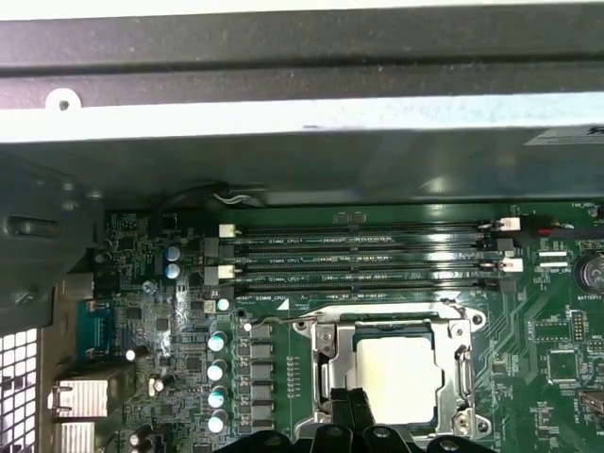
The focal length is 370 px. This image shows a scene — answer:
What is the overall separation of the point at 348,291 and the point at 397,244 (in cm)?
3.6

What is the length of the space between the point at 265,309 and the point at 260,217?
4.9cm

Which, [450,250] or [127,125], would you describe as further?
[450,250]

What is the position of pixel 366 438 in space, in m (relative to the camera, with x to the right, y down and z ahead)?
(0.017, 0.055, 0.098)

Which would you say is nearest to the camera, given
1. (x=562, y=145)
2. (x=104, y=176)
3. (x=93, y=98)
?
(x=93, y=98)

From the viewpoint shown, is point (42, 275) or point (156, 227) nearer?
point (42, 275)

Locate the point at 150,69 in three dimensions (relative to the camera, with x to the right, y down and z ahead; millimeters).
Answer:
(-23, -24, 56)

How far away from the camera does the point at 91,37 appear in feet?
0.181

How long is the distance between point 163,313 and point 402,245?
5.28 inches

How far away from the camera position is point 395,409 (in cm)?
18.8

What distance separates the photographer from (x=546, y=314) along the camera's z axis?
0.200 m

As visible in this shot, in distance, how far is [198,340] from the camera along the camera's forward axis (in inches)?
7.87

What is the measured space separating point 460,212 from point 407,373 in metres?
0.089

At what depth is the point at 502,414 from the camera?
19.6 centimetres

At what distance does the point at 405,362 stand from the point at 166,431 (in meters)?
0.130

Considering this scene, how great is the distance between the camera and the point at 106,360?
0.196 meters

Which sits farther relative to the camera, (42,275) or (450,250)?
(450,250)

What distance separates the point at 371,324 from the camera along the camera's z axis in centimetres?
19.5

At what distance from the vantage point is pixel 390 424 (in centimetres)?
18.9

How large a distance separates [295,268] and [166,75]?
15.3 centimetres

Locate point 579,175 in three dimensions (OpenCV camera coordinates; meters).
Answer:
(0.111, -0.022, 0.147)

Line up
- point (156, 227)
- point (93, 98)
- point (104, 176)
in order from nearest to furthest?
point (93, 98) → point (104, 176) → point (156, 227)

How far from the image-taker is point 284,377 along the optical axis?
0.198 metres
